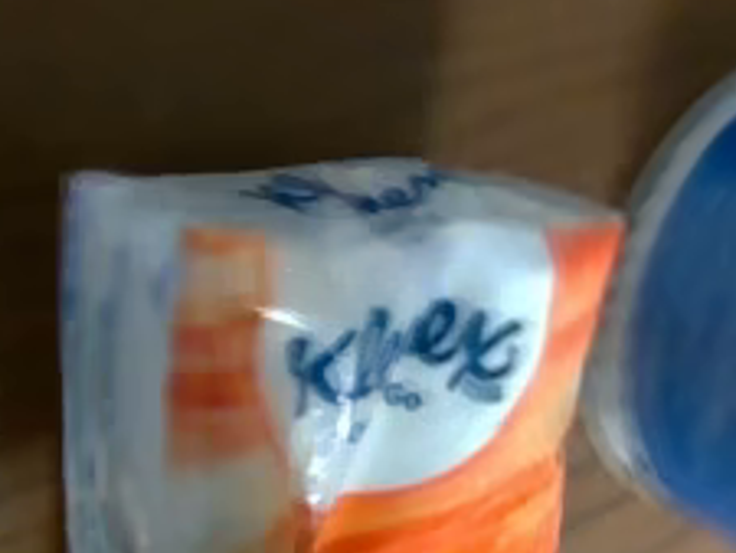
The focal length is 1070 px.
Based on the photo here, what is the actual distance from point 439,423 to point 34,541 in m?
0.05

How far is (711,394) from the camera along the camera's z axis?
0.14 metres

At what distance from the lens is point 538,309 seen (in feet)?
0.32

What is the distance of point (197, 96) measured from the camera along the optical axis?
0.365ft

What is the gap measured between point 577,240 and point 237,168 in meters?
0.04

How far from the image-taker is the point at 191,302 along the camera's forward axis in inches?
3.23

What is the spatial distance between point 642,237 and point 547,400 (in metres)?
0.06

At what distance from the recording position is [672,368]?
0.482 feet

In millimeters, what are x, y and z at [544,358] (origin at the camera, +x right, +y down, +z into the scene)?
(16, 7, 100)

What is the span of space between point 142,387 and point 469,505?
0.03m

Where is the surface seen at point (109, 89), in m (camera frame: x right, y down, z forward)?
(-0.026, -0.019, 0.105)

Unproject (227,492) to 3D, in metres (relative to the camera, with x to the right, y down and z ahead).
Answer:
(-0.011, 0.017, 0.083)

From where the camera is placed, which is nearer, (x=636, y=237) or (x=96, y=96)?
(x=96, y=96)

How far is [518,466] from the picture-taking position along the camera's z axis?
10.2 cm

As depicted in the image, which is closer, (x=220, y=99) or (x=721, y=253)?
(x=220, y=99)

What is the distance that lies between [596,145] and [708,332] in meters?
0.03

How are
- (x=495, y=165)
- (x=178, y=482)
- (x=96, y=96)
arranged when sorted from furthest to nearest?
(x=495, y=165) → (x=96, y=96) → (x=178, y=482)

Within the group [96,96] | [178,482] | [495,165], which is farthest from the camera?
[495,165]

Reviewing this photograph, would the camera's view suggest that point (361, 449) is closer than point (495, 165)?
Yes

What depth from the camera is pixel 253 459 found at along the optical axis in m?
0.08

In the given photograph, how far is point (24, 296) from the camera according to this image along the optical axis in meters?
0.11

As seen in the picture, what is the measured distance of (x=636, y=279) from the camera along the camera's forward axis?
0.499 ft

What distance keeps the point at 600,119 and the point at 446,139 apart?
1.03 inches
